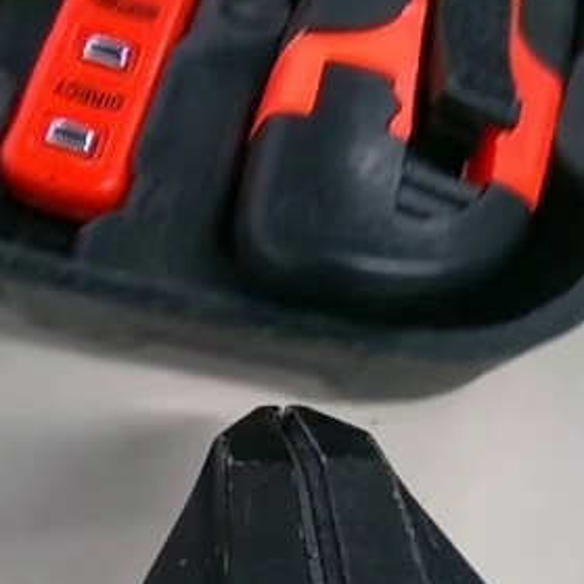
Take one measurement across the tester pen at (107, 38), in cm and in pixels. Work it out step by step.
True size ≈ 1.7 cm
Endpoints: (56, 19), (164, 60)
Size in the image = √((164 - 56)² + (60 - 19)²) = 116 px
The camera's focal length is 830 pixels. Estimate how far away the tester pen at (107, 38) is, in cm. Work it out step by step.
Depth = focal length × true size / size in the image = 830 × 1.7 / 116 = 12.2 cm
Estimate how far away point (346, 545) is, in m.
0.068
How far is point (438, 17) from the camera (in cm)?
11.3
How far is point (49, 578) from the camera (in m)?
0.105
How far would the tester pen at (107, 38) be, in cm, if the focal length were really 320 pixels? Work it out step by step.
Depth = focal length × true size / size in the image = 320 × 1.7 / 116 = 4.7 cm
